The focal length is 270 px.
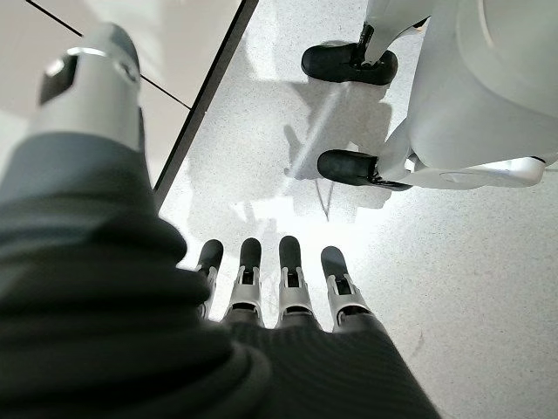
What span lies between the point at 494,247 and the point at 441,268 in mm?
112

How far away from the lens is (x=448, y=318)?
55.8cm

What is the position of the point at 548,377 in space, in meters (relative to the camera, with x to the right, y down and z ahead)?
(0.562, 0.354, 0.545)

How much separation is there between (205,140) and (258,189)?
6.32 inches

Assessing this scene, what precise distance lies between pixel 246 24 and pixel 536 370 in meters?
0.910

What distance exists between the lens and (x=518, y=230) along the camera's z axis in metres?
0.558

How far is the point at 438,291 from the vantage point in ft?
1.837

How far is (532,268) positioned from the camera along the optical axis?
0.554 metres

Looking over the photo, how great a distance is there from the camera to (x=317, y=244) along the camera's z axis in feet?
1.877

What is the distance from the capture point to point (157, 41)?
0.418 m

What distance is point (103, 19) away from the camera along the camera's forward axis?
13.16 inches

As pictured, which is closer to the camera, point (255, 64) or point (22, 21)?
point (22, 21)

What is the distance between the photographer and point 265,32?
59.6cm

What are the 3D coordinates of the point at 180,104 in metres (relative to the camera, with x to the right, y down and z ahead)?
(-0.157, -0.177, 0.533)

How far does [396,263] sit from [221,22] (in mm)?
582

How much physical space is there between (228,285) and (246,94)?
0.410m

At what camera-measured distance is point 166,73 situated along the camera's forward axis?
462 mm

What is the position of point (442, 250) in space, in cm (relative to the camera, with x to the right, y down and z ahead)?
(36.4, 11.0, 56.3)

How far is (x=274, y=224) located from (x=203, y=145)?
233 mm

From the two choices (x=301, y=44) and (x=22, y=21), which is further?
(x=301, y=44)
